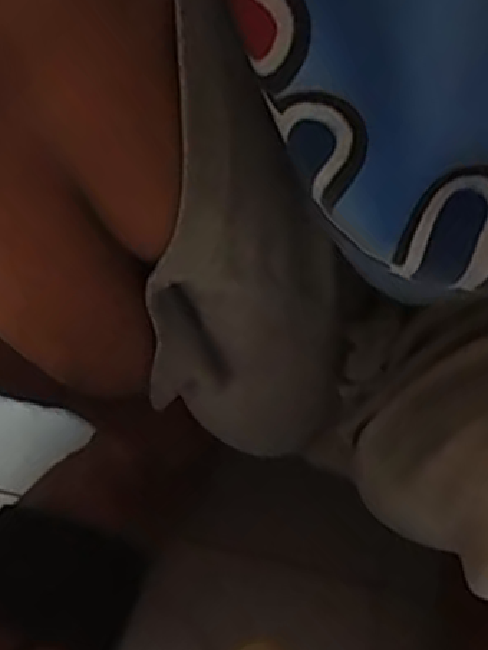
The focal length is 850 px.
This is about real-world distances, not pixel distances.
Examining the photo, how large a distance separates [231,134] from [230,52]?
0.83 inches

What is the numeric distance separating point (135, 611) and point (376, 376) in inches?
9.92

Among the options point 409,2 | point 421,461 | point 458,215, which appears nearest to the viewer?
point 409,2

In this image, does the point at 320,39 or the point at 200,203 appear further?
the point at 200,203

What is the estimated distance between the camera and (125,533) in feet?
1.762

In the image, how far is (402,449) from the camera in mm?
351

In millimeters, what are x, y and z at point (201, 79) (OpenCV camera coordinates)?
(-10, -58, 213)

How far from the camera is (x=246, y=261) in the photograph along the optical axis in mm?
274

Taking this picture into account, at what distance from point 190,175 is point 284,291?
0.296 ft

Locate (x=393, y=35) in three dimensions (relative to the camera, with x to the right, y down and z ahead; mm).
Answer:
(34, -66, 206)

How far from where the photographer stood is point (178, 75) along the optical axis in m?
0.206

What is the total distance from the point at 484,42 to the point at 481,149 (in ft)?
0.080

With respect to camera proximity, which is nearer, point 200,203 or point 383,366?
point 200,203

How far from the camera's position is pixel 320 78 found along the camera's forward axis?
21.1 cm

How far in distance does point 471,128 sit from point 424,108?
13 mm

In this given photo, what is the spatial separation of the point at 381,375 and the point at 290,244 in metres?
0.120

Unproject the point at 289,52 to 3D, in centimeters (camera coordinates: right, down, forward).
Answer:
(1.0, -6.3, 20.8)

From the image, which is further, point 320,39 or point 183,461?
point 183,461

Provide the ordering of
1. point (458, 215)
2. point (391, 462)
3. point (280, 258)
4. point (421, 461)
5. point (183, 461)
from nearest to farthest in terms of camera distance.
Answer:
point (458, 215) < point (280, 258) < point (421, 461) < point (391, 462) < point (183, 461)

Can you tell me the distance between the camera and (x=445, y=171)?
0.726ft

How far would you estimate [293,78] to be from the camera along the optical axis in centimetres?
21.2

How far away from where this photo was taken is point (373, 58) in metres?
0.209

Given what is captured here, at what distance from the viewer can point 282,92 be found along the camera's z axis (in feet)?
0.706
